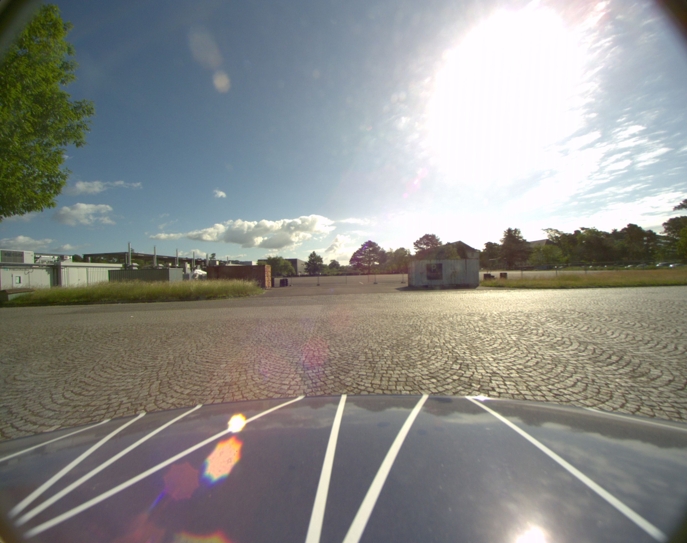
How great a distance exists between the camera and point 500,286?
20.6 m

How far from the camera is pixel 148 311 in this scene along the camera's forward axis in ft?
39.9

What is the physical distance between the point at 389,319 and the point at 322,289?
55.2 feet

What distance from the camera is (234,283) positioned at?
20.8 m

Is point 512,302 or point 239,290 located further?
point 239,290

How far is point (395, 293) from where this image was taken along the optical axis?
61.3 feet

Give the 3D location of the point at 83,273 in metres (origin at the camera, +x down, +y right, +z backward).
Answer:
(-0.17, -41.07, -37.96)

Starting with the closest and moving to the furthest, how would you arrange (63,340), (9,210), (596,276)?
1. (9,210)
2. (63,340)
3. (596,276)

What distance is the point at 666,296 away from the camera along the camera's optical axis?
1269 cm

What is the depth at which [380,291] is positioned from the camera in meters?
20.5

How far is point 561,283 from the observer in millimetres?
19806

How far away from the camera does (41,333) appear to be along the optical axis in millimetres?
8084

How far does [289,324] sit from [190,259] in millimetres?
79784

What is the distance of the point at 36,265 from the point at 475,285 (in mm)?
54444

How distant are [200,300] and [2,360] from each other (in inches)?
485

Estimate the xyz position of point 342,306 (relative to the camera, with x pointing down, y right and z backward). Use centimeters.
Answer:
(157, -13, -1166)

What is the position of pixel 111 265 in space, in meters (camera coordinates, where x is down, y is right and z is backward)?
(-1.55, -41.08, -42.44)

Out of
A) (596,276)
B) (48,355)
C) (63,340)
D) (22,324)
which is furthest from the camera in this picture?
(596,276)

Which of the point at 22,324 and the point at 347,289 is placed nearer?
the point at 22,324

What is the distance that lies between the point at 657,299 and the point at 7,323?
95.9 ft

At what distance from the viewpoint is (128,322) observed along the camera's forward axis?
9491mm

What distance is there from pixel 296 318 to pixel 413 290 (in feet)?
43.4
